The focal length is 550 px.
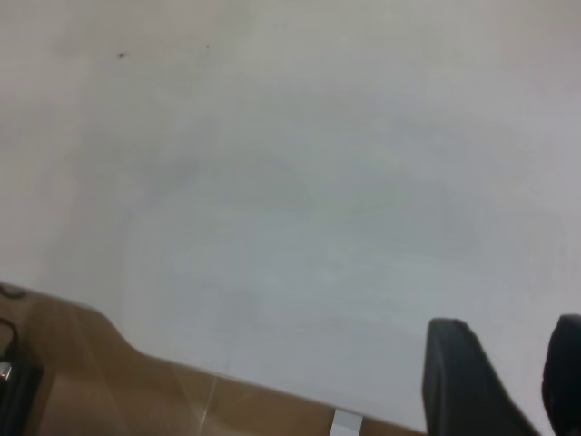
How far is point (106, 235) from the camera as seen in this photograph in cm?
48.4

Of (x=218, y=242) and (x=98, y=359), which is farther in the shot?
(x=98, y=359)

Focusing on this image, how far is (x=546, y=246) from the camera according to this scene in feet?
1.615

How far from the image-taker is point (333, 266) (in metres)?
0.480

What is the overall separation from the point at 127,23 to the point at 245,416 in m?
0.911

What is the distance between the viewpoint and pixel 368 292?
472 mm

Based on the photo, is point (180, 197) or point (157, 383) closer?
point (180, 197)

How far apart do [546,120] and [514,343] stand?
0.223 m

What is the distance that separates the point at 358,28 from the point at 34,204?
358mm

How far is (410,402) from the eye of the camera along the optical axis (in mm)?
441

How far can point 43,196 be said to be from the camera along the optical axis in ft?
1.625

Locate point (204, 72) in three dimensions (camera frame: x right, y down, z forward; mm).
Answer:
(-80, -149, 547)

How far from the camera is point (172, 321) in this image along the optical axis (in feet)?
1.505

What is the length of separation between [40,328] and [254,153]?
98.1 centimetres

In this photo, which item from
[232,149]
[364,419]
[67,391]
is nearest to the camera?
[364,419]

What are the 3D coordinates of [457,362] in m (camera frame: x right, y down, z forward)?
(0.032, 0.026, 0.103)

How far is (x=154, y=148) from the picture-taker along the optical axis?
516mm

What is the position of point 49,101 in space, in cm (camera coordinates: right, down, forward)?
(-22.5, -11.6, 53.0)

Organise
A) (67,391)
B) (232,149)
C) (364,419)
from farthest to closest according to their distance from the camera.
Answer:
(67,391) > (232,149) > (364,419)

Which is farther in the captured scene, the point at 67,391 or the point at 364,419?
the point at 67,391

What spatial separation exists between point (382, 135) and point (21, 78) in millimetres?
352

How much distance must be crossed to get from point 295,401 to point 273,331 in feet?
0.188

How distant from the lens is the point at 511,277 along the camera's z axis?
1.577 ft
